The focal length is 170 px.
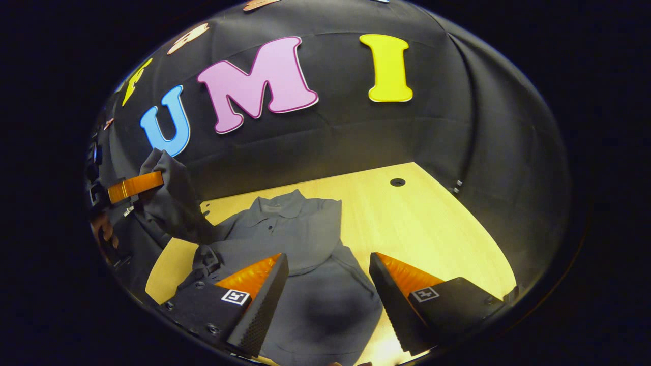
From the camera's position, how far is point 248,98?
1.226 ft

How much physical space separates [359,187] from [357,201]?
76mm

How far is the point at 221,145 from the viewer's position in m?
0.468

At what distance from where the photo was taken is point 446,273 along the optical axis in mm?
207

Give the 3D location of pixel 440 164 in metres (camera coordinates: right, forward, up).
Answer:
(0.495, 0.575, 0.110)

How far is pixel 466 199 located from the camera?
523 mm

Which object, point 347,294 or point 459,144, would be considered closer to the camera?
point 347,294

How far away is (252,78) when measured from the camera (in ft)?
1.081

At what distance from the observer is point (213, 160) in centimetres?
50.1

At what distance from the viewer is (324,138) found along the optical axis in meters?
0.515

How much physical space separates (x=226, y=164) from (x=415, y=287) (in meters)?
0.653

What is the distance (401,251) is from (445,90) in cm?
64.2

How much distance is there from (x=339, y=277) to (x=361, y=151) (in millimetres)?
468

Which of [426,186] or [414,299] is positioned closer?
[414,299]

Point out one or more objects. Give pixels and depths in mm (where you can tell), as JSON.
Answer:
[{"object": "garment", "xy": [300, 233], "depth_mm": 379}, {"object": "black cloth booth wall", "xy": [457, 126], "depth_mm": 458}, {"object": "raised sleeve", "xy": [172, 197]}]

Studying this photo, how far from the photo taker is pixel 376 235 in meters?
0.352

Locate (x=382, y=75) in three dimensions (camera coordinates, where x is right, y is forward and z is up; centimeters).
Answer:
(17.2, 36.4, 38.4)

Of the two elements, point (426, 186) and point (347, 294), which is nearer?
point (347, 294)
